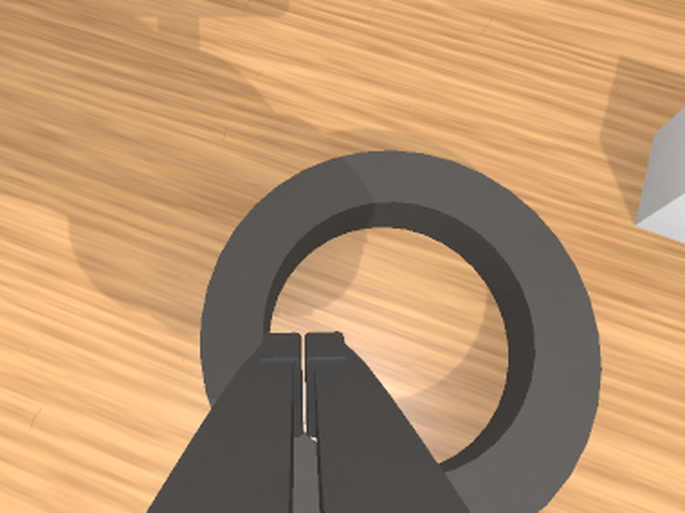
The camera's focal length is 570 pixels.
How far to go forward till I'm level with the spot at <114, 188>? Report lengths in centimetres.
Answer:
7.0 cm
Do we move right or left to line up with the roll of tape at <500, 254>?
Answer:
Right
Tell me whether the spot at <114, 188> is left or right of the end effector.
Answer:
Left
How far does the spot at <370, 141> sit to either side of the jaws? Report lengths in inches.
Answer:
1.0 in right
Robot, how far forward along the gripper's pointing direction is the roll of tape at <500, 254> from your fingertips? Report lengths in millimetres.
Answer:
29 mm
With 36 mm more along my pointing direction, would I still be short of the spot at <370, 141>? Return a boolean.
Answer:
True
